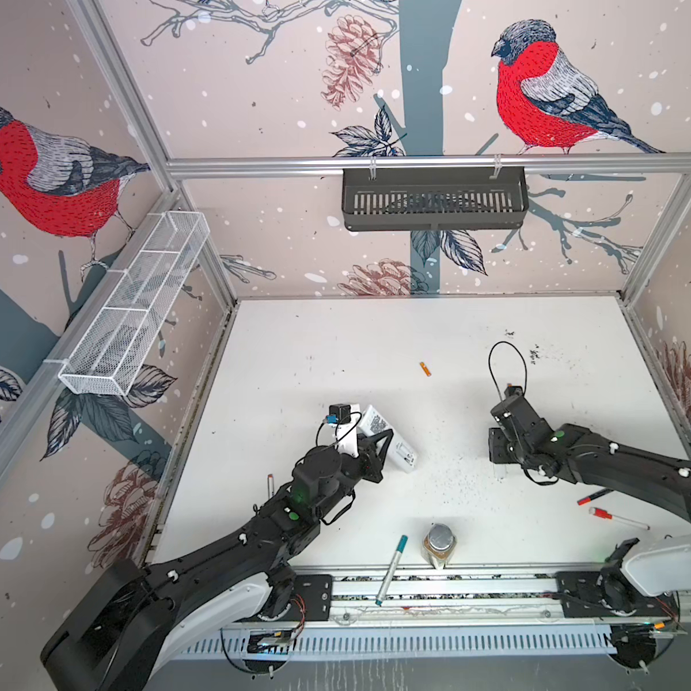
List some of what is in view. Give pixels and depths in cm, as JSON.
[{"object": "silver metal binder clip", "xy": [440, 540], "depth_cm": 70.7}]
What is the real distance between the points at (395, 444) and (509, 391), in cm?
24.8
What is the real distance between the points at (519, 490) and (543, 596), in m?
0.19
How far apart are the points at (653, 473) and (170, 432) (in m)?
1.00
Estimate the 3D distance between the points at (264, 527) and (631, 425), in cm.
81.5
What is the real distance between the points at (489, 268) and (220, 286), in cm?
79.5
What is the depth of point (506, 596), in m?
0.76
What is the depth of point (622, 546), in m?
0.69
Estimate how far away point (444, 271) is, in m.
1.24
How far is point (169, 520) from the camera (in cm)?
85.0
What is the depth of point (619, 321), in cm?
119.6
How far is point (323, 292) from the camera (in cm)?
129.8
